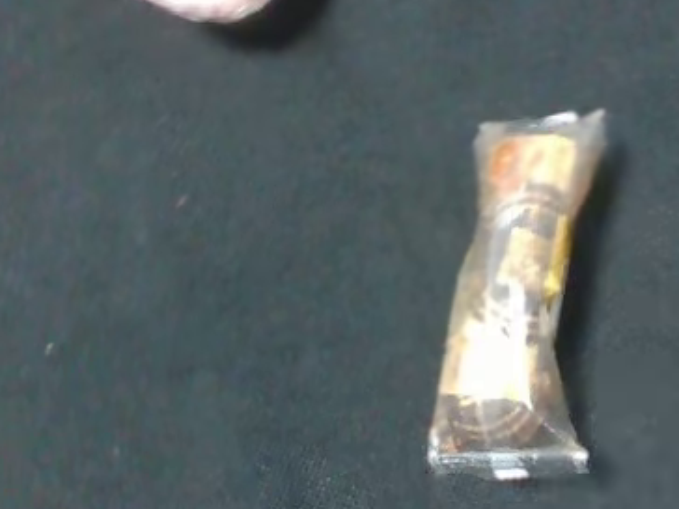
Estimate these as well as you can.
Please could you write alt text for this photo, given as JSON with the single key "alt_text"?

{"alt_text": "A slim item in a clear wrapper lies on a dark surface, with part of a pinkish object visible at the top edge."}

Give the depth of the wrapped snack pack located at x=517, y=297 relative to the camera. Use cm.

38.1 cm.

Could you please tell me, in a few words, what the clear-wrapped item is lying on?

A dark, cloth-like surface

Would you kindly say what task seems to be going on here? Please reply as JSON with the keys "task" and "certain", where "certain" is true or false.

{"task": "possibly approaching a wrapped item to pick it up", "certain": false}

